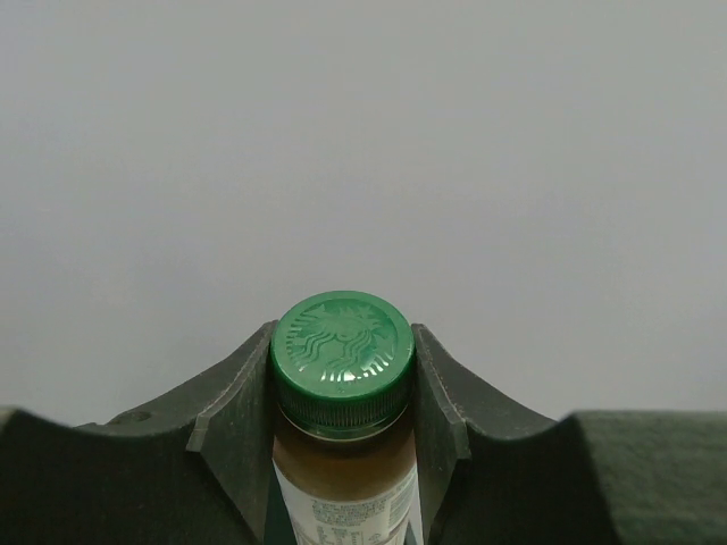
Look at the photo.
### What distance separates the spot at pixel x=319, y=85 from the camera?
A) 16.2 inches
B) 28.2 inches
A) 16.2 inches

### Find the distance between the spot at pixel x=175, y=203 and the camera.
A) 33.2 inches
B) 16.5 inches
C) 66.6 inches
B) 16.5 inches

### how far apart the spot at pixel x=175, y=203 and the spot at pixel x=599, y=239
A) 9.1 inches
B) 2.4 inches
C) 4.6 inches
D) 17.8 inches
D) 17.8 inches

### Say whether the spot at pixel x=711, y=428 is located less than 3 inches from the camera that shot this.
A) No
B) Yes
B) Yes

